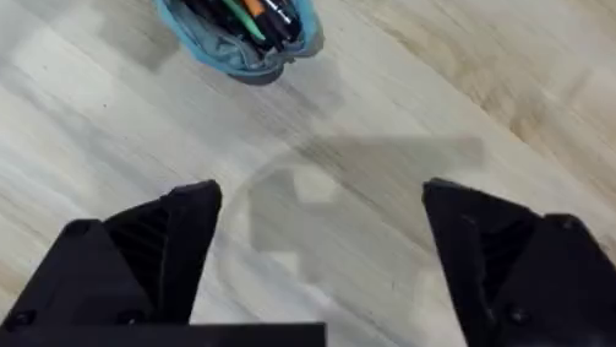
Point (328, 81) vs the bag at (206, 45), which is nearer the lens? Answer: The nearer one is the bag at (206, 45).
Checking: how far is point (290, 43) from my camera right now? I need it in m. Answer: Depth: 0.364 m.
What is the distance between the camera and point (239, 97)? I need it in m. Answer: It's about 0.408 m away.
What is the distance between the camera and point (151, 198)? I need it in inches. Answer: 16.4 in or so.
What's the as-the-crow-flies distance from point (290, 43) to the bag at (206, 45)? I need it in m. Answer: Just about 0.070 m.
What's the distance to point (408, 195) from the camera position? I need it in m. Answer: Roughly 0.416 m.
